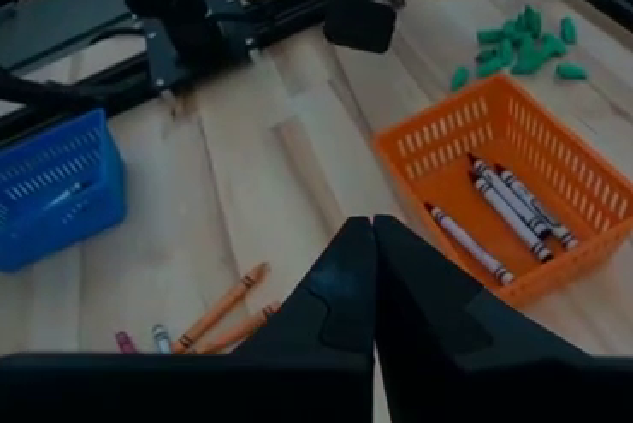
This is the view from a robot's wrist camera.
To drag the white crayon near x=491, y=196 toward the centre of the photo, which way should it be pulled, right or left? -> left
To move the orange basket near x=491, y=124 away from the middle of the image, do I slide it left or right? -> right
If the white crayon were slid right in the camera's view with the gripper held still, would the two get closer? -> no
